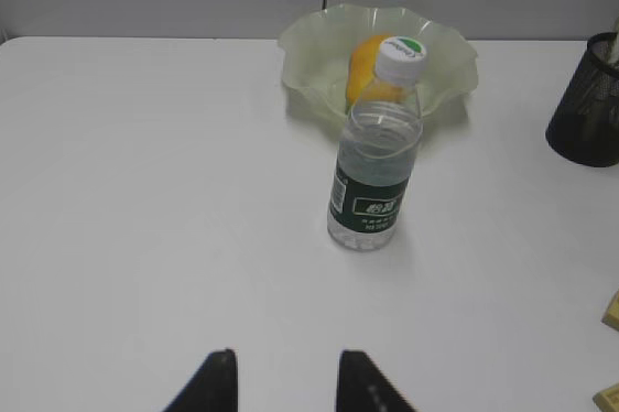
<question>I want to know how far the bottle at (382, 129) is from the small yellow eraser at (610, 399).
[A] 23.5 cm [B] 38.7 cm</question>
<answer>[A]</answer>
<question>the bottle how wide
[A] 5.3 cm [B] 1.2 cm [C] 2.5 cm [D] 11.2 cm</question>
<answer>[A]</answer>
<question>From the image, estimate how long the bottle really is.
[A] 9.8 cm [B] 5.7 cm [C] 16.6 cm [D] 28.4 cm</question>
<answer>[C]</answer>
<question>Depth estimate for the small yellow eraser at (610, 399), please.
[A] 19.6 cm [B] 67.0 cm [C] 10.6 cm [D] 36.2 cm</question>
<answer>[D]</answer>
<question>Please tell me the depth of the bottle as seen from the camera.
[A] 18.6 cm [B] 73.5 cm [C] 9.3 cm [D] 36.9 cm</question>
<answer>[D]</answer>
